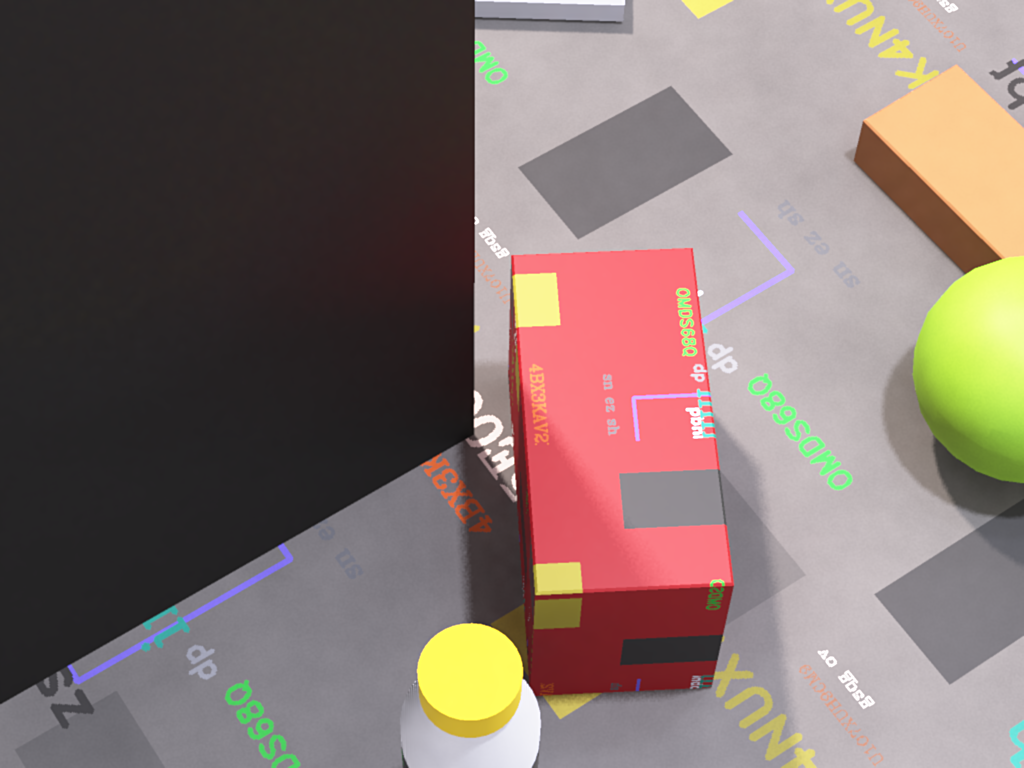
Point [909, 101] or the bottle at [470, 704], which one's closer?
The bottle at [470, 704] is closest.

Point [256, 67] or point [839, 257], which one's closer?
Point [256, 67] is closest.

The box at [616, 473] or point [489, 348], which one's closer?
The box at [616, 473] is closest.

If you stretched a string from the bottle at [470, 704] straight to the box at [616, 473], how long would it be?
Estimated: 4.5 inches.

